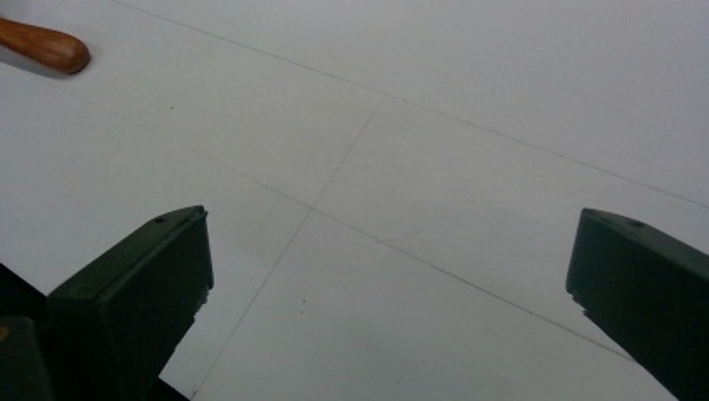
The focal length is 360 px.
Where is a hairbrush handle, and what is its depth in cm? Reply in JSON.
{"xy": [45, 44], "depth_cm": 25.8}
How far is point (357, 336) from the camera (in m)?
0.174
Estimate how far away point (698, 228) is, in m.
0.185
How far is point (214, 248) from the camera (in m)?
0.199
